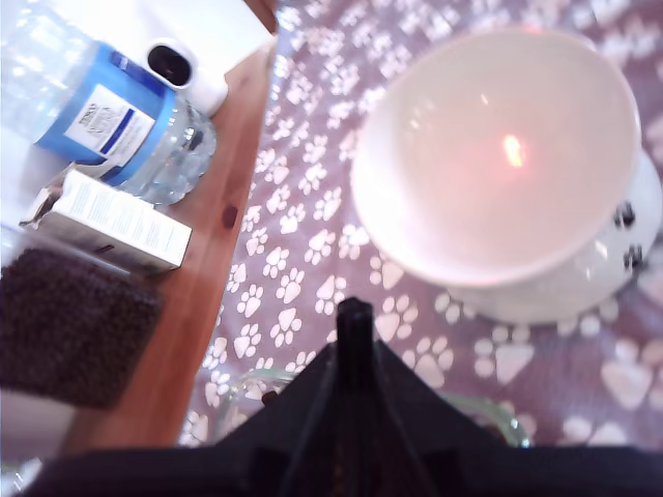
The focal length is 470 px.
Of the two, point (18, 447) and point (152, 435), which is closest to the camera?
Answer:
Point (152, 435).
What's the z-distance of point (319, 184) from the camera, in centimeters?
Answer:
Roughly 42.8cm.
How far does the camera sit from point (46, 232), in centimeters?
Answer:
Roughly 50.0cm.
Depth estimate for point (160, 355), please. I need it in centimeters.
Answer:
Roughly 50.0cm.
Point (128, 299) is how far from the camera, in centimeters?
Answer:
Roughly 51.4cm.
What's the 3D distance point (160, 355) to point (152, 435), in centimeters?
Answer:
Roughly 8.6cm.
